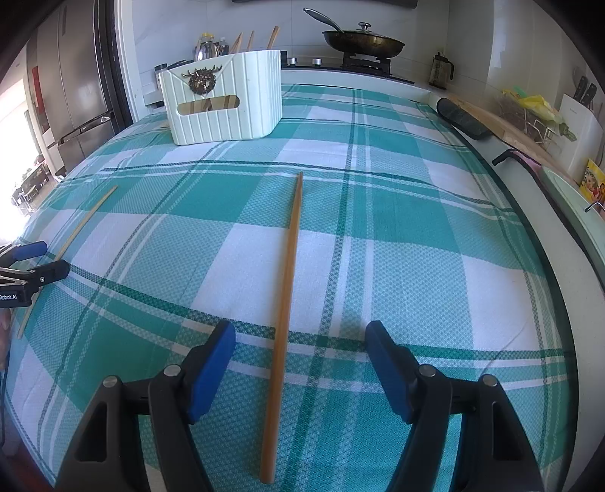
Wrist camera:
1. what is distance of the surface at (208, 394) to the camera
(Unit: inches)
Its depth is about 2.9 inches.
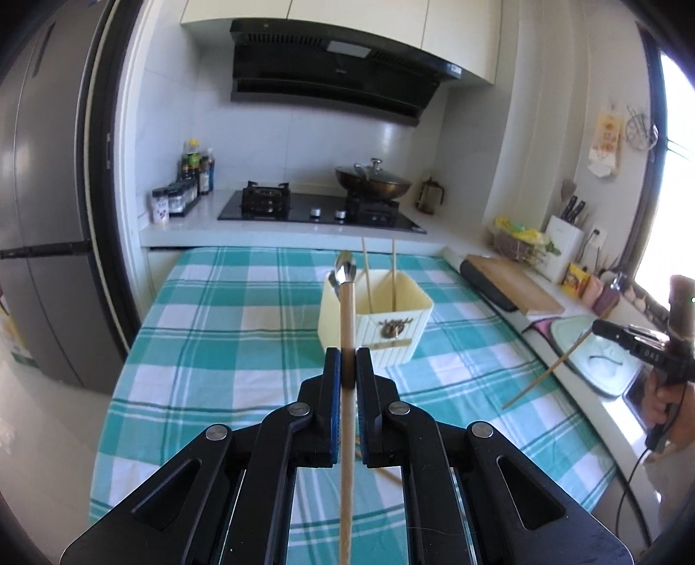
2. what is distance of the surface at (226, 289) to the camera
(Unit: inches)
Its depth is about 22.7 inches.
